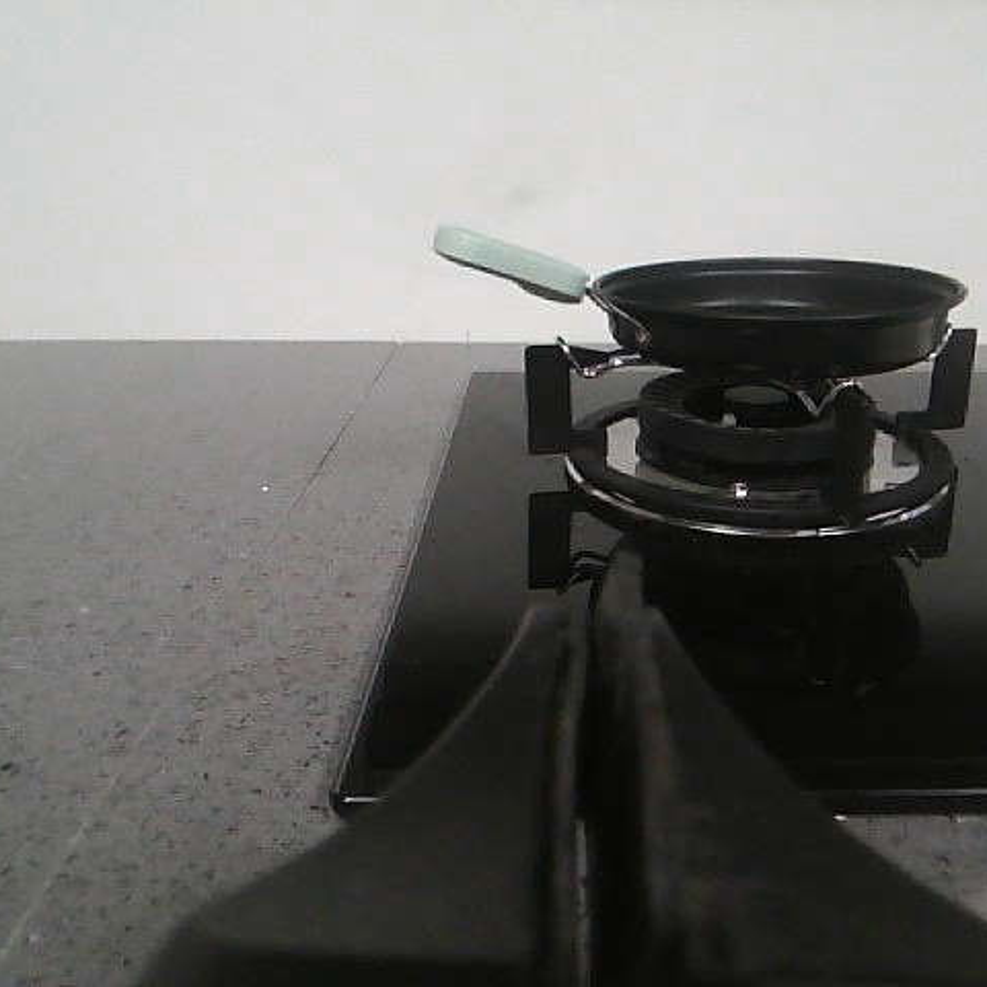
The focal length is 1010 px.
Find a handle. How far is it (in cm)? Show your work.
Position in the image: (545, 276)
Edges: (435, 240), (585, 290)
Span in pixels = sqrt((585 - 435)**2 + (290 - 240)**2) = 158 px
True span ~ 6.0 cm
Distance = focal length * true span / span in pixels = 1010 * 6.0 / 158 = 38.4 cm
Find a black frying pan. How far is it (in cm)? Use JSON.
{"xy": [874, 334], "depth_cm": 37.4}
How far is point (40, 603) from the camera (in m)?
0.354
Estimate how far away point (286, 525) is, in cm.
41.8
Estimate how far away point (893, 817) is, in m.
0.252
